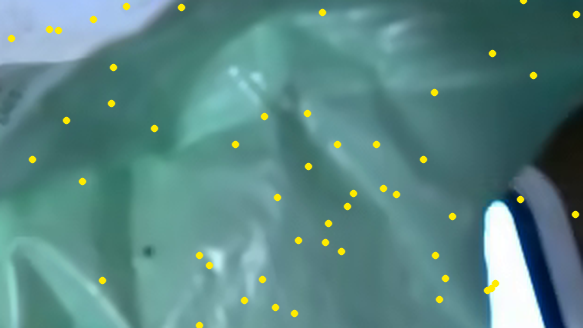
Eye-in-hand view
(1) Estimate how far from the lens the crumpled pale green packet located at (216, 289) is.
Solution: 3.0 inches
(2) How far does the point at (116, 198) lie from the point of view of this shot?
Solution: 3.4 inches
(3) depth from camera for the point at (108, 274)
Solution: 3.2 inches
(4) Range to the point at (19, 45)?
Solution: 8.9 inches
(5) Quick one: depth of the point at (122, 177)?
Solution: 3.5 inches
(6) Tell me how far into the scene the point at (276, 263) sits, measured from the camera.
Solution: 3.0 inches
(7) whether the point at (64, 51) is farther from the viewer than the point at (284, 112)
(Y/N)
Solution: Y
